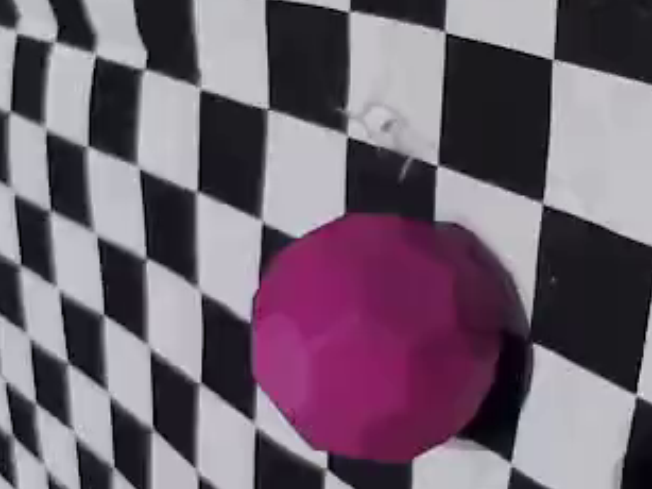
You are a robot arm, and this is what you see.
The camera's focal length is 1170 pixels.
> Does the camera see the surface at (215,281) at a greater distance than the ball located at (385,334)? Return JSON.
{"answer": true}
> Is the surface at (353,64) at a shallower depth than the surface at (153,32)? Return JSON.
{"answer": true}
> What is the depth value of the surface at (593,345)? (Unit: inches) Return JSON.
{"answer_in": 6.0}
> Range to the surface at (11,20)? (Unit: inches) Return JSON.
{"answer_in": 10.7}
